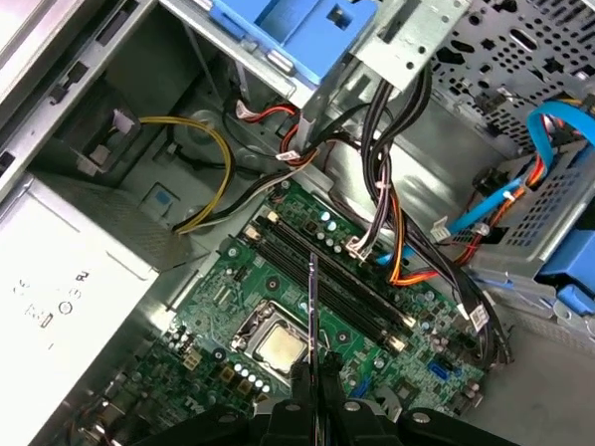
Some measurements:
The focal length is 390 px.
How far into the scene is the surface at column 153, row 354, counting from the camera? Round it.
33 cm

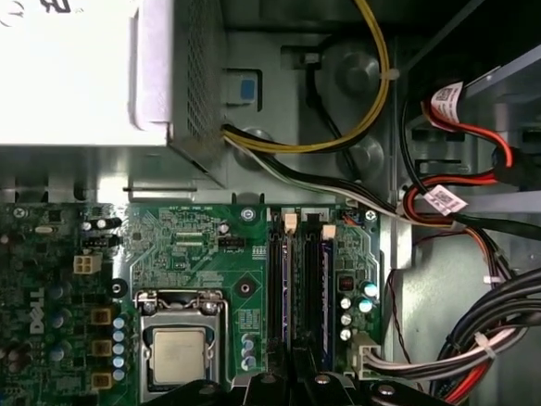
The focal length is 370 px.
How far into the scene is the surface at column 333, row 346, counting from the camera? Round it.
20 cm

